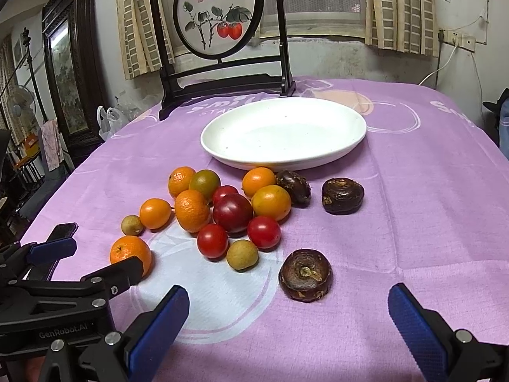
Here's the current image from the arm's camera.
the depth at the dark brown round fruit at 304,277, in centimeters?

17.7 centimeters.

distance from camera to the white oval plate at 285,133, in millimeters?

379 millimeters.

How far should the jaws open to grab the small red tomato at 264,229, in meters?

0.030 meters.

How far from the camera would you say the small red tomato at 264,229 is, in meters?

0.209 meters.

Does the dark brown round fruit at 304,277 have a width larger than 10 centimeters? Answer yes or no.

No.

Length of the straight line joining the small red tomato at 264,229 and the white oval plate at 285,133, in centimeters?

22.8 centimeters.

